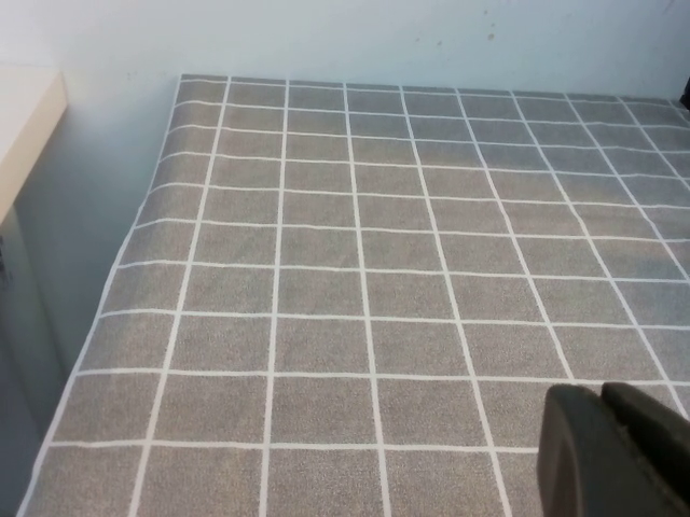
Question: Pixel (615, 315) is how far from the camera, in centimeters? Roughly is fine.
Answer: About 38cm.

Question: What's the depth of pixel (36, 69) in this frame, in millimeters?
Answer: I'd estimate 562mm.

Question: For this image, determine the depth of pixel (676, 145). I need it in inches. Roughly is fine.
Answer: Looks like 22in.

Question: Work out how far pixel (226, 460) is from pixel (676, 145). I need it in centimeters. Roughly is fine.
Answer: 47cm

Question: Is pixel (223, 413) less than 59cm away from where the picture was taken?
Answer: Yep.

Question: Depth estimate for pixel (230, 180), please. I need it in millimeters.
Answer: Estimated at 457mm.

